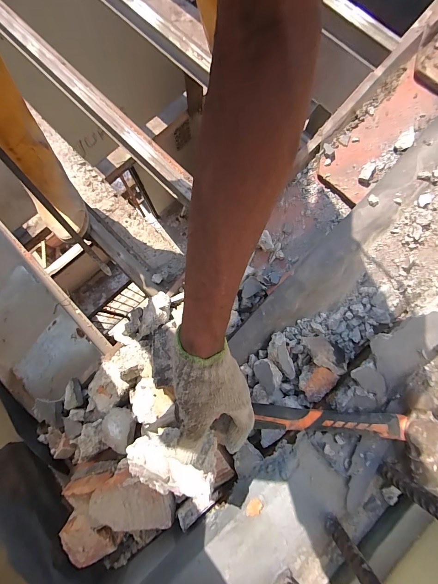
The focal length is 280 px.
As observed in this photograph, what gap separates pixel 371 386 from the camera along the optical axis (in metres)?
0.407

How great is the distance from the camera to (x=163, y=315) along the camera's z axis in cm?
55.6

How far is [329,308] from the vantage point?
0.495m

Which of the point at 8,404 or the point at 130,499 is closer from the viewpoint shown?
the point at 130,499

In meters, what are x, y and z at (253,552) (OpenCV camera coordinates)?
(0.049, 0.364, 0.393)

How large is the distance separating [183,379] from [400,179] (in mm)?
458

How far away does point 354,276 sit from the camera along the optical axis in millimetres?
481

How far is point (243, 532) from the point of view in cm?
40.3

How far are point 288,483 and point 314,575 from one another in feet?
0.398

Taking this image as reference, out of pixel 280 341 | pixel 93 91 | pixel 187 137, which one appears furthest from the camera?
pixel 187 137

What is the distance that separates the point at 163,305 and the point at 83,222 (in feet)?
0.998

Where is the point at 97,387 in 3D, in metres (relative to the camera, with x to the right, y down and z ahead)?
(-0.269, 0.211, 0.622)

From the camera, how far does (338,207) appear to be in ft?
1.708

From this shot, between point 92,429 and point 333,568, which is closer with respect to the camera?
point 333,568

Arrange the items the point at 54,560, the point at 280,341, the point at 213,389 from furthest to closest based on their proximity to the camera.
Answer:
the point at 54,560
the point at 280,341
the point at 213,389

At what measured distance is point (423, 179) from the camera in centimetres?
44.3

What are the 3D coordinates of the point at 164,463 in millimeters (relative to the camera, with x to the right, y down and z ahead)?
(-67, 212, 349)

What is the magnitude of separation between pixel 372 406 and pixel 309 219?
33.2cm

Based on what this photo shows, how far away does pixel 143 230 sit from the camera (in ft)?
2.705

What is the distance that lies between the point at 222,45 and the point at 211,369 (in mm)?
250

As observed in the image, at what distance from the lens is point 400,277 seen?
1.534 feet

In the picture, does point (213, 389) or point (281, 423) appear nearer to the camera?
point (213, 389)

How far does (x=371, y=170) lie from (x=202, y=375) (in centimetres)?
46.0
